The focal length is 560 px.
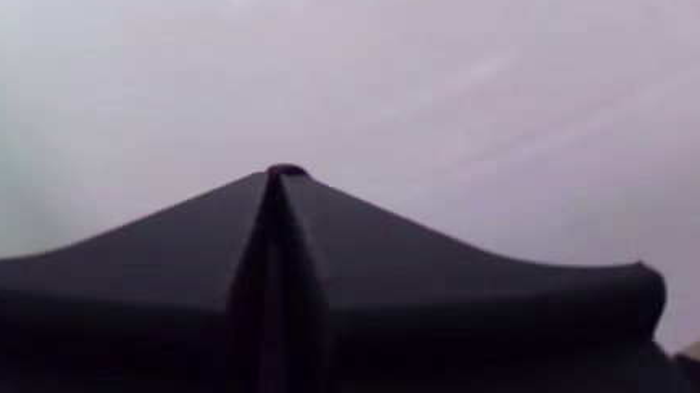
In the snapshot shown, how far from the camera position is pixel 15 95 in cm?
65.8

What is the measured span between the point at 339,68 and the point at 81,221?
1.497ft

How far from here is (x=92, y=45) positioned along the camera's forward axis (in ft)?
1.94

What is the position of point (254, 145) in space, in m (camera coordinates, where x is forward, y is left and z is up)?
(0.613, 0.107, 0.056)

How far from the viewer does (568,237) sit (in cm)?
59.7

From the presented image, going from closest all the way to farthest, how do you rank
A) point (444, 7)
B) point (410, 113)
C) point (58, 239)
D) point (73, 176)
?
1. point (444, 7)
2. point (410, 113)
3. point (73, 176)
4. point (58, 239)

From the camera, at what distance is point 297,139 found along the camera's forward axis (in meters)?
0.60

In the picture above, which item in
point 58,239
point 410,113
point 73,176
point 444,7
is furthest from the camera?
point 58,239

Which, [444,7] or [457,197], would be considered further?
[457,197]

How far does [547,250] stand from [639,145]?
0.16 metres

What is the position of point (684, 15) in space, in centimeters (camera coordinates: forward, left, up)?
(45.3, -33.5, 15.0)

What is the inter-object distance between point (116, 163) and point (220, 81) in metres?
0.20

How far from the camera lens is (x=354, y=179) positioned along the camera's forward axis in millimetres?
610

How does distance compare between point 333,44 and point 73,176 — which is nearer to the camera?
point 333,44

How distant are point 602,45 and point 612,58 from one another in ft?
0.06

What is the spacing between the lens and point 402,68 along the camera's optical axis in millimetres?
535

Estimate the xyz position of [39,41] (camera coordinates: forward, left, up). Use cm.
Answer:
(60.5, 39.4, 18.1)

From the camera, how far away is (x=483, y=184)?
0.58 m

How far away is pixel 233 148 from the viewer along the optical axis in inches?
24.41

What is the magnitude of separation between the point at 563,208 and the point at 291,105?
1.045 ft

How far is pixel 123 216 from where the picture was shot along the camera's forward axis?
71.6 centimetres

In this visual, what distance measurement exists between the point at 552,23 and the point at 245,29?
309 mm

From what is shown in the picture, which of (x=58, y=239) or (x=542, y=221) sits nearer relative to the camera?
(x=542, y=221)
